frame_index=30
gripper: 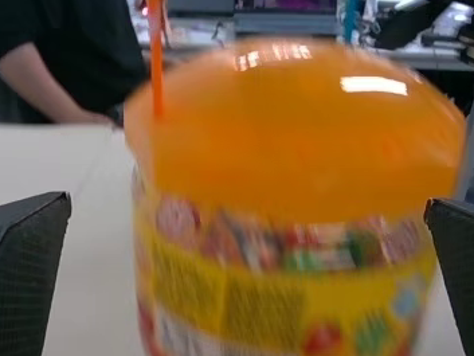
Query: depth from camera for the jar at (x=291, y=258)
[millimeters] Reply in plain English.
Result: Relative to the camera, the jar at (x=291, y=258) sits at a depth of 177 mm.
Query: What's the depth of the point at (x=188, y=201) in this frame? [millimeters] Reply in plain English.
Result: By my estimate, the point at (x=188, y=201) is 184 mm from the camera.
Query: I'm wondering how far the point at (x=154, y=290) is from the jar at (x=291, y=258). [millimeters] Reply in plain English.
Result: A string stretched from the jar at (x=291, y=258) to the point at (x=154, y=290) would measure 68 mm.
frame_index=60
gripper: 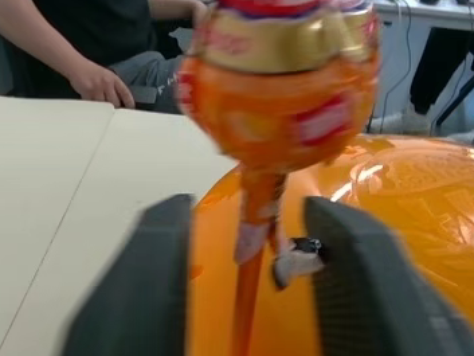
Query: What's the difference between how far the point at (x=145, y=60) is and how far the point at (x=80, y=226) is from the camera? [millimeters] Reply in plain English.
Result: The offset in depth of the point at (x=145, y=60) relative to the point at (x=80, y=226) is 586 mm.
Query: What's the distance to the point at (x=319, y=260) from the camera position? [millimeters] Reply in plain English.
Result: The depth at the point at (x=319, y=260) is 91 mm.
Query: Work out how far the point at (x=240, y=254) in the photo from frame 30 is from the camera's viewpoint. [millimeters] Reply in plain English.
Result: The depth of the point at (x=240, y=254) in the photo from frame 30 is 181 mm.
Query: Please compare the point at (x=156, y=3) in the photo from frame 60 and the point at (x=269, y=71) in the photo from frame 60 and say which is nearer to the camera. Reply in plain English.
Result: The nearer to the camera, of the point at (x=156, y=3) in the photo from frame 60 and the point at (x=269, y=71) in the photo from frame 60, is the point at (x=269, y=71) in the photo from frame 60.
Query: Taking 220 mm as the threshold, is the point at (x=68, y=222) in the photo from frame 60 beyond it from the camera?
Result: yes
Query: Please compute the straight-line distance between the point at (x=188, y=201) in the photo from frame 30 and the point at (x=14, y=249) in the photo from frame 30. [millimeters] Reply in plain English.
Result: Measured in 3D, the distance from the point at (x=188, y=201) in the photo from frame 30 to the point at (x=14, y=249) in the photo from frame 30 is 112 mm.
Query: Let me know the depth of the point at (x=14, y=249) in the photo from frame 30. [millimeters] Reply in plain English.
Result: The distance from the camera to the point at (x=14, y=249) in the photo from frame 30 is 73 mm.
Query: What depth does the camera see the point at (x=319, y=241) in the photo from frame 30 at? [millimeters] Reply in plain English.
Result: The distance from the camera to the point at (x=319, y=241) in the photo from frame 30 is 174 mm.
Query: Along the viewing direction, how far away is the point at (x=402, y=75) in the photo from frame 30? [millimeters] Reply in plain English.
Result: The z-distance from the camera to the point at (x=402, y=75) in the photo from frame 30 is 182 mm.
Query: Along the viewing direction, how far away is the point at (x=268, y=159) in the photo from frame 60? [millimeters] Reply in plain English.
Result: Along the camera's viewing axis, the point at (x=268, y=159) in the photo from frame 60 is 87 mm out.
